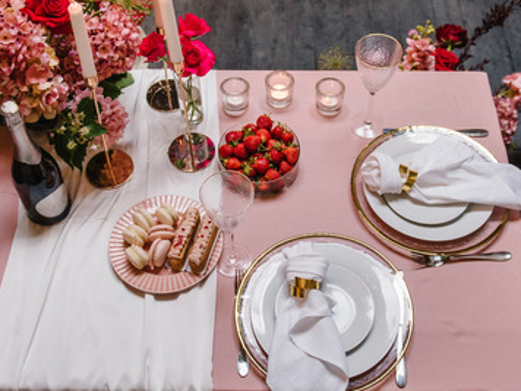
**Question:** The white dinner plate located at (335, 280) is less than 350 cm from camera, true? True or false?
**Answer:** true

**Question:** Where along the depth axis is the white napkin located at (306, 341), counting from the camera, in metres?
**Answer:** The depth is 1.354 m.

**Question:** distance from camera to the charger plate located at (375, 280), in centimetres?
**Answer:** 147.1 cm from the camera.

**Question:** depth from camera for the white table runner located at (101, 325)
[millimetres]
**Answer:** 1437 mm.

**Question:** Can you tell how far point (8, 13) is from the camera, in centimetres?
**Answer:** Roughly 131.8 cm from the viewpoint.

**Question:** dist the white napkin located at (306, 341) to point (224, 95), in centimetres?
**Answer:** They're about 62.0 cm apart.

